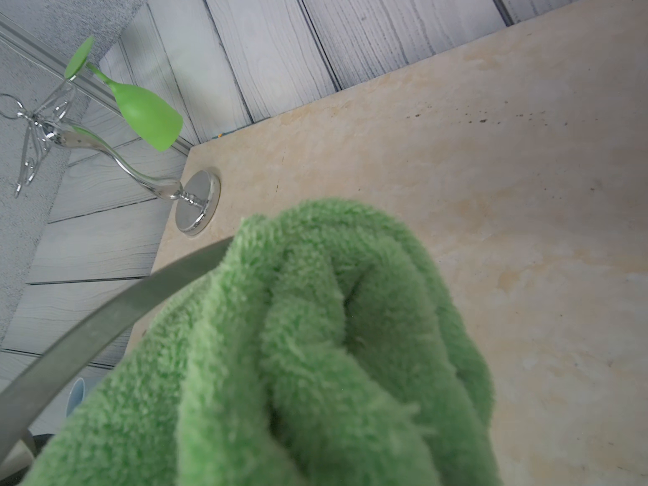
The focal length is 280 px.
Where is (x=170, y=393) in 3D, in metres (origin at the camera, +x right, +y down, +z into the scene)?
(-0.033, 0.030, 0.056)

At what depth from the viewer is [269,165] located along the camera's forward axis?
522mm

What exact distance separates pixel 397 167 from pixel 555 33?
0.185 meters

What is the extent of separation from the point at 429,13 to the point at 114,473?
471mm

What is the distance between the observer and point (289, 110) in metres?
0.561

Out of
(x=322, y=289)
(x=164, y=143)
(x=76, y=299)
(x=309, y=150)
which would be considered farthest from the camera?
(x=76, y=299)

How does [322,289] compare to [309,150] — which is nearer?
[322,289]

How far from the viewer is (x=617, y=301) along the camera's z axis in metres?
0.232

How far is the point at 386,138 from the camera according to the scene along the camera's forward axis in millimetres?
395

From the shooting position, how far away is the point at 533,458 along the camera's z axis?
0.225 m

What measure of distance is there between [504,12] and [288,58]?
0.927 ft

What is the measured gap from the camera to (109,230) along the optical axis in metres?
0.611

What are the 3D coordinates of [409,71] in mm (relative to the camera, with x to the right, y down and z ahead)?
(114, -218, 410)

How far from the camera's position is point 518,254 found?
274 millimetres

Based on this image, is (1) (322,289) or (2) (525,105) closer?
(1) (322,289)

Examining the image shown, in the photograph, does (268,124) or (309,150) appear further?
(268,124)

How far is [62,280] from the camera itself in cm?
54.7

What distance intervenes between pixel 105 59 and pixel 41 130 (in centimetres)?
21.4

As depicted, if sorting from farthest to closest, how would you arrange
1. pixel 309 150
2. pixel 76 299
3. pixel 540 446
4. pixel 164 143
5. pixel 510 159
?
pixel 76 299
pixel 164 143
pixel 309 150
pixel 510 159
pixel 540 446

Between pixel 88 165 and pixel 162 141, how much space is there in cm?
23.3

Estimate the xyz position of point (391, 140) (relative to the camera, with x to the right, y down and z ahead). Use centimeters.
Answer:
(8.7, -12.4, 39.0)

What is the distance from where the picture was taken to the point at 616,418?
212mm

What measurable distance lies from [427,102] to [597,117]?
160 mm
